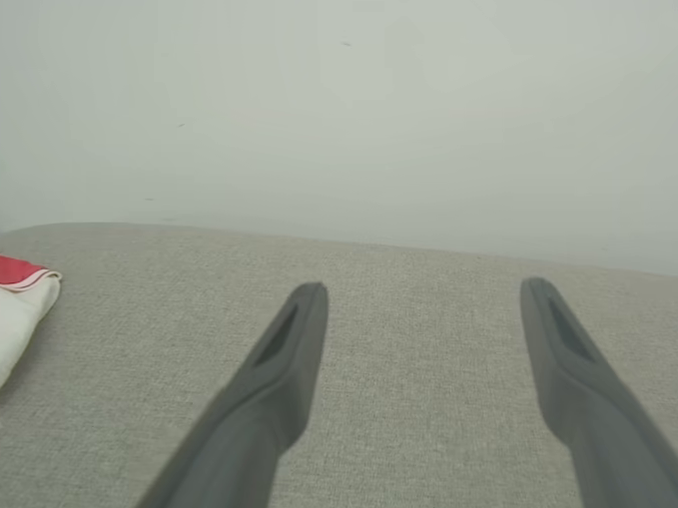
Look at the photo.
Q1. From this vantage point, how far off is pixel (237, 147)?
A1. approximately 68.2 cm

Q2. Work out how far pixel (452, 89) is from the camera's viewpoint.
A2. approximately 58.3 cm

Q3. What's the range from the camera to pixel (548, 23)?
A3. approximately 52.5 cm

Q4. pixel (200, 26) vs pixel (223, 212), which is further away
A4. pixel (223, 212)

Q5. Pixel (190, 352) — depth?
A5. approximately 33.2 cm

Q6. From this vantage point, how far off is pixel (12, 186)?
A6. approximately 78.4 cm

